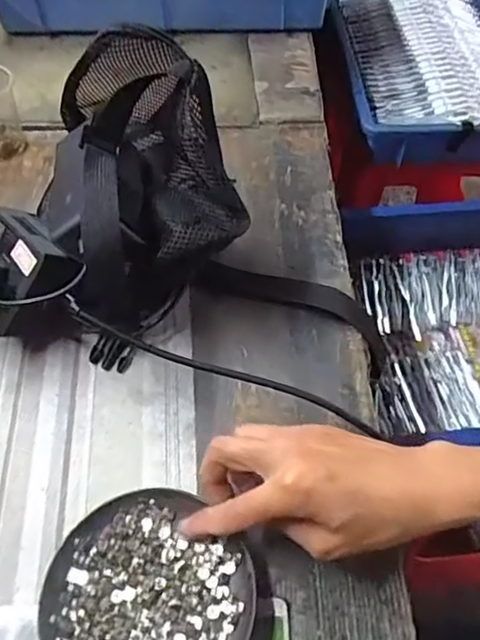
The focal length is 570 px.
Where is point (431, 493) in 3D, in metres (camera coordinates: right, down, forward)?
(0.105, 0.094, 0.316)

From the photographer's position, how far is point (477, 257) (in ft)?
2.222

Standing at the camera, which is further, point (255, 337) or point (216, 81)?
point (216, 81)

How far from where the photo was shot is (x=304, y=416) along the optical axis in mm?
407

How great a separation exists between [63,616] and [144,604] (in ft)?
0.147

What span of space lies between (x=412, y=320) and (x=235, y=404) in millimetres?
294

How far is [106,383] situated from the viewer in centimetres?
42.9

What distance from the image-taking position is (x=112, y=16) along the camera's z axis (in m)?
0.663

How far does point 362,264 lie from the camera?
2.240 feet

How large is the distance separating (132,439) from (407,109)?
0.594m

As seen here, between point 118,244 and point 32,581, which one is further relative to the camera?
point 118,244

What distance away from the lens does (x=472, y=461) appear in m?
0.333

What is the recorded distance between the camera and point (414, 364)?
0.589 m

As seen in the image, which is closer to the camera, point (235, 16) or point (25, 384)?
point (25, 384)

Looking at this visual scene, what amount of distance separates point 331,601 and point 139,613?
0.112 metres

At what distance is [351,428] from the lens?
40.0 cm

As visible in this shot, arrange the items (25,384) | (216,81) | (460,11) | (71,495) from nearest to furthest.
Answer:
(71,495)
(25,384)
(216,81)
(460,11)

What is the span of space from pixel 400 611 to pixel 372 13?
857mm

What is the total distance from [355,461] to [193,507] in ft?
0.352

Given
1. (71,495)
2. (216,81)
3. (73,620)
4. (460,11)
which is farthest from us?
(460,11)

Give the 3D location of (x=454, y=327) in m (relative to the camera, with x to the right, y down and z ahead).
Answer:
(0.238, 0.007, 0.629)

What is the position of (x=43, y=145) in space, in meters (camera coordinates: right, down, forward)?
(-0.202, -0.180, 0.581)

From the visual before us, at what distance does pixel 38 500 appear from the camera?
38.2 cm
